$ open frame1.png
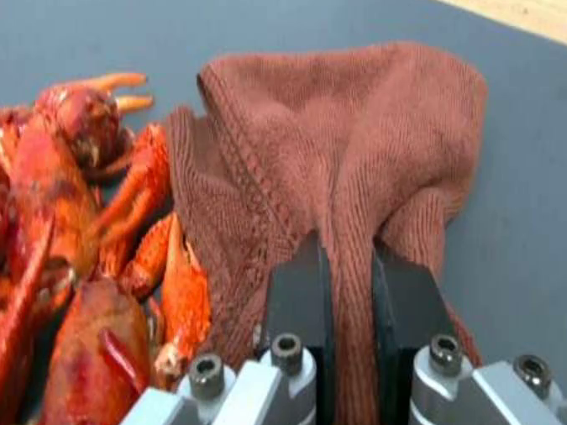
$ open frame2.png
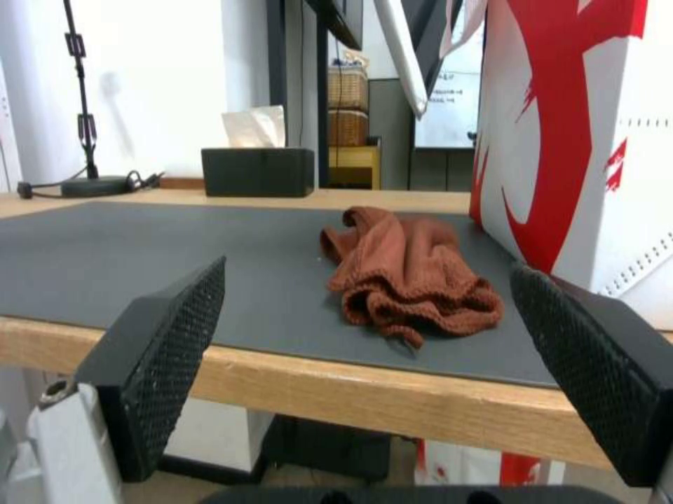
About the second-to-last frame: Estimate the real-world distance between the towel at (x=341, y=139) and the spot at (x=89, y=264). Estimated: 9.6 centimeters.
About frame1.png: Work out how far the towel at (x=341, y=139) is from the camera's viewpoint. Maybe 15.8 centimeters.
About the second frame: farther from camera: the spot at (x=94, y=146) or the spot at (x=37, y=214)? The spot at (x=94, y=146).
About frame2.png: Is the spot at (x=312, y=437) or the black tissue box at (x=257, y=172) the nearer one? The closer one is the black tissue box at (x=257, y=172).
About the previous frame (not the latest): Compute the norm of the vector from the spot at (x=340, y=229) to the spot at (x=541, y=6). ~22.7 centimeters
